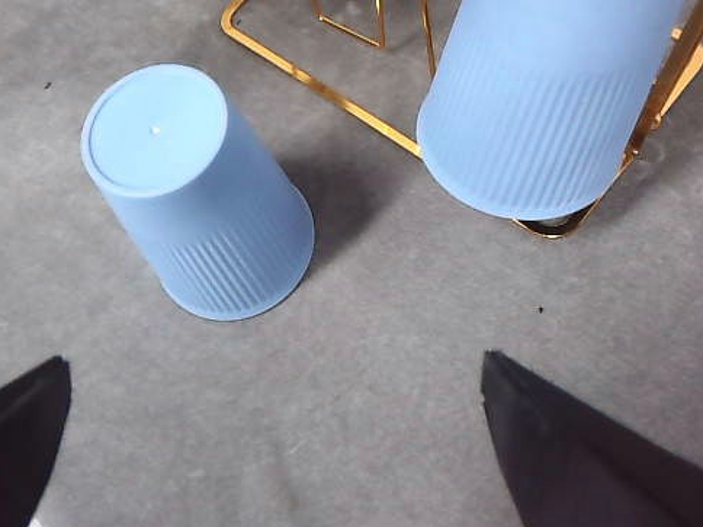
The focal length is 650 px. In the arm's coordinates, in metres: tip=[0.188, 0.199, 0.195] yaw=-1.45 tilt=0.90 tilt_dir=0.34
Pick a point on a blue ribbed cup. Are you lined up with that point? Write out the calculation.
Blue ribbed cup: at (559, 39)
Going straight down, the gripper lands at: (382, 487)
Offset right in the image ~ 0.072 m
Offset up in the image ~ 0.104 m
Image right, in the arm's axes = (cos(yaw), sin(yaw)) = (cos(-1.45), sin(-1.45)) = (0.121, -0.993)
Image up, in the arm's axes = (-sin(yaw), cos(yaw)) = (0.993, 0.121)
Move = offset right * image right + offset up * image up = 0.072 * (0.121, -0.993) + 0.104 * (0.993, 0.121) = (0.112, -0.059) m
Goal = tip + move = (0.188, 0.199) + (0.112, -0.059) = (0.300, 0.140) m
Length of the move = sqrt(0.112**2 + (-0.059)**2) = 0.127 m
Lined up (within 0.02 m)? 0.127 >= 0.02, so no
